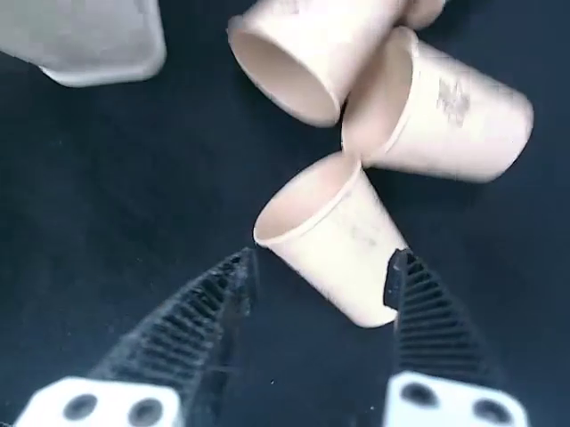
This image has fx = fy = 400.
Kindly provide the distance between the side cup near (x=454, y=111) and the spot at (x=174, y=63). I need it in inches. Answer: around 6.5 inches
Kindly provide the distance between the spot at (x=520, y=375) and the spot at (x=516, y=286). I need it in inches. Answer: around 3.0 inches
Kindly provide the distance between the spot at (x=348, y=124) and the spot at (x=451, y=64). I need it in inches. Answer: around 3.3 inches
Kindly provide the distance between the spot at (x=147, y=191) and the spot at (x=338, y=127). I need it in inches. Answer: around 5.2 inches
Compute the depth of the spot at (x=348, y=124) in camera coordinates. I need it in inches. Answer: around 10.2 inches
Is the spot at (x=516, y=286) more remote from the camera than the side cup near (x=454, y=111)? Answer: yes
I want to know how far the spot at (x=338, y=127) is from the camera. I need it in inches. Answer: around 10.5 inches
